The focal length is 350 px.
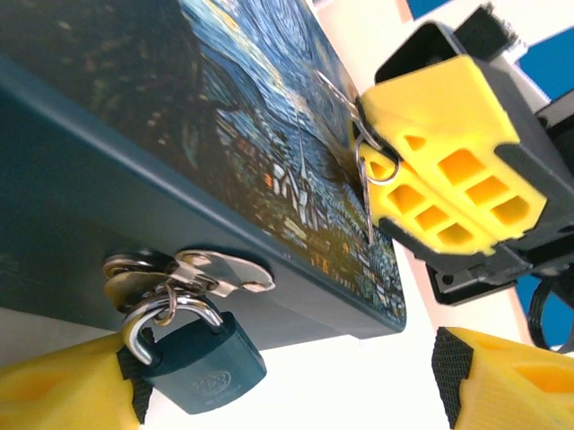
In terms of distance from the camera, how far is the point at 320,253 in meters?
0.076

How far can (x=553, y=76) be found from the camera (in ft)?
1.566

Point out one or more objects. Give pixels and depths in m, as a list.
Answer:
- small blue-green padlock (201,357): 0.077 m
- key (369,213): 0.111 m
- hasp (211,270): 0.065 m

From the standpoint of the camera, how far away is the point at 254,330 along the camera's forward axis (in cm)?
11.5

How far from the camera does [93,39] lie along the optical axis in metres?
0.045

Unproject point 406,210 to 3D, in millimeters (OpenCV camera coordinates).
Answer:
(37, -1, 111)

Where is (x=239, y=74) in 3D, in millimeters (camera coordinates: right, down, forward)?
(-10, -30, 75)

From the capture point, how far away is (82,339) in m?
0.100

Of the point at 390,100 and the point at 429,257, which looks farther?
the point at 429,257

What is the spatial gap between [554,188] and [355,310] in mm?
63

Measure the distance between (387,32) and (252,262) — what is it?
600 mm

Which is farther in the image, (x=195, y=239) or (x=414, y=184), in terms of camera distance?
(x=414, y=184)

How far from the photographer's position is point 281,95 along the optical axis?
90mm

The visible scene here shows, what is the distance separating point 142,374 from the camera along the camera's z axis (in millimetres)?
83

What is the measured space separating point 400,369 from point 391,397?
47 millimetres

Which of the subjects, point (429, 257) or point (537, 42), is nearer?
point (429, 257)

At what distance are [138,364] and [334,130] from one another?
8.8 centimetres

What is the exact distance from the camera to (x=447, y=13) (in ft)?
1.714
